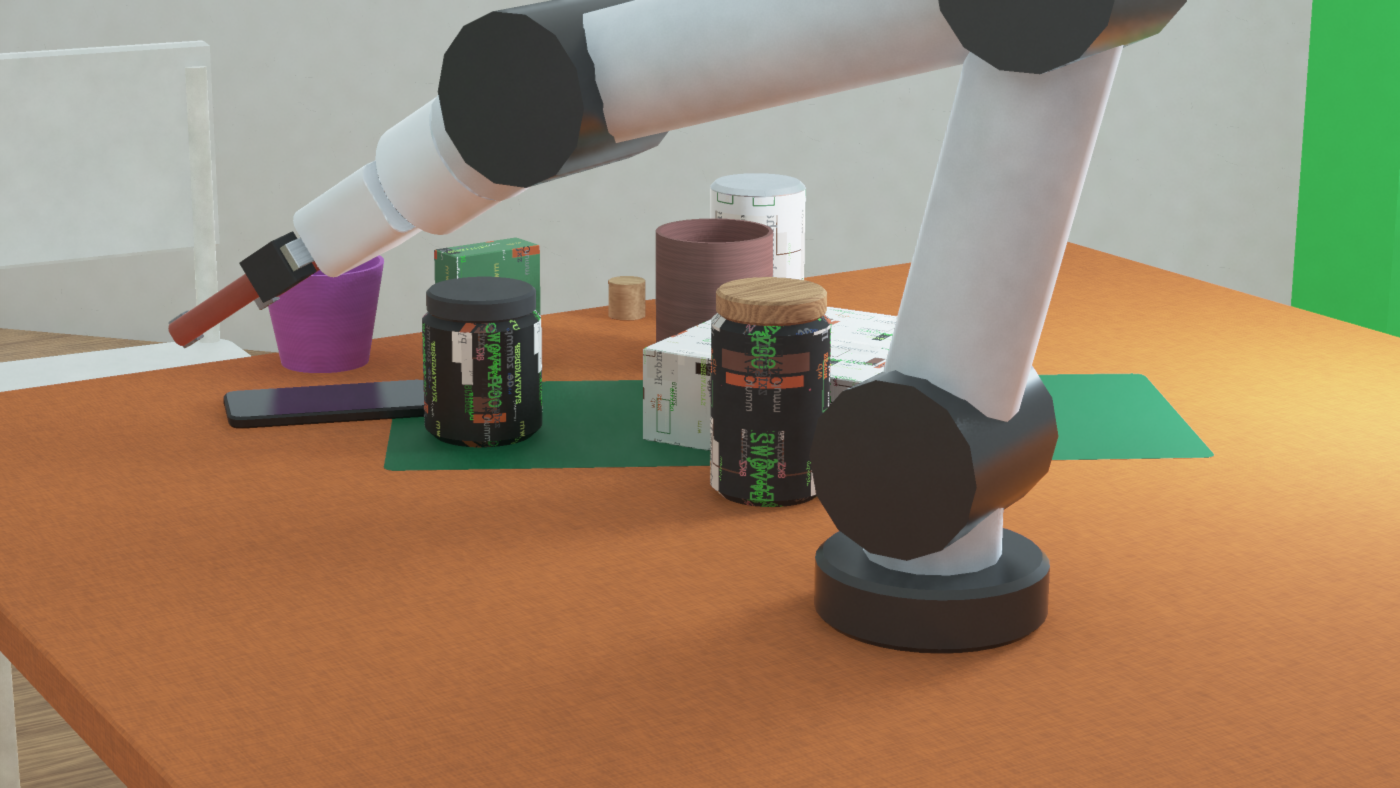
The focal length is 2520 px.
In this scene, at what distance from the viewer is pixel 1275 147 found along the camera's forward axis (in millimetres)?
4333

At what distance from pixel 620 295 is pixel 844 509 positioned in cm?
68.5

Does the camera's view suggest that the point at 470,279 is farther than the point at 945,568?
Yes

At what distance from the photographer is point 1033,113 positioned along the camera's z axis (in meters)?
1.231

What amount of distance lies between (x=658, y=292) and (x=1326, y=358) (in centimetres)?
50.2

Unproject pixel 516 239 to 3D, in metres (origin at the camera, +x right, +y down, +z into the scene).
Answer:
(-0.134, -0.112, 1.833)

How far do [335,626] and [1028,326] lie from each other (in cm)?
40.0

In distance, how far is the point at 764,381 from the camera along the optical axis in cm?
151.1

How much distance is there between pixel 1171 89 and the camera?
4359 mm

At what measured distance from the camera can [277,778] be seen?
1.159 m

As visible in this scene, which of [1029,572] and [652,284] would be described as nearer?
[1029,572]

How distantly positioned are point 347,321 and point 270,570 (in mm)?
419

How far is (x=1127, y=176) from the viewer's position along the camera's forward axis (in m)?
4.421

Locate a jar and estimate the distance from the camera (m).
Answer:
[767, 388], 1.512 m

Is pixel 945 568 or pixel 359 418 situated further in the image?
pixel 359 418

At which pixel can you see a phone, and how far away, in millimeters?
(324, 404), 1720 millimeters

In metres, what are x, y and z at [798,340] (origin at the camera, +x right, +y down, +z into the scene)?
(0.059, -0.032, 1.508)

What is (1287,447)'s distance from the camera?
5.455 ft

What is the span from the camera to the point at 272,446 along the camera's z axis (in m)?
1.655
